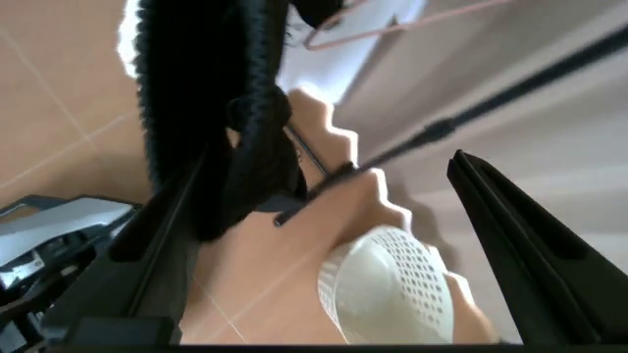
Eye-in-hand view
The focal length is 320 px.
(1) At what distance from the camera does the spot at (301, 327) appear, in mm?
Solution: Its depth is about 1171 millimetres.
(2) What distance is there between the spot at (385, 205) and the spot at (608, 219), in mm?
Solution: Around 782 millimetres, point to point.
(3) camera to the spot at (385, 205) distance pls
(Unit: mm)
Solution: I'd say 1354 millimetres.
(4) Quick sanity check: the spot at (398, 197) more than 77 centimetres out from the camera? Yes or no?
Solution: yes
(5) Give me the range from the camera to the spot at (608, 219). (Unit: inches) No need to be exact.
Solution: The camera is 25 inches from the spot at (608, 219).
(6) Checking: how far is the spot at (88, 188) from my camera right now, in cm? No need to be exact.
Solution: About 107 centimetres from the camera.
